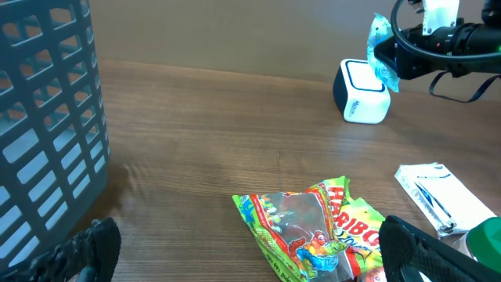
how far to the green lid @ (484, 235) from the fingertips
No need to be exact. Measured from the fingertips, the green lid @ (484, 235) is 28 centimeters away.
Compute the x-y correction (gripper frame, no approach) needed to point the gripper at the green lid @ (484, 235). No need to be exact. The in-plane displacement from the gripper axis to the green lid @ (484, 235) amounts to 23 centimeters to the right and 12 centimeters down.
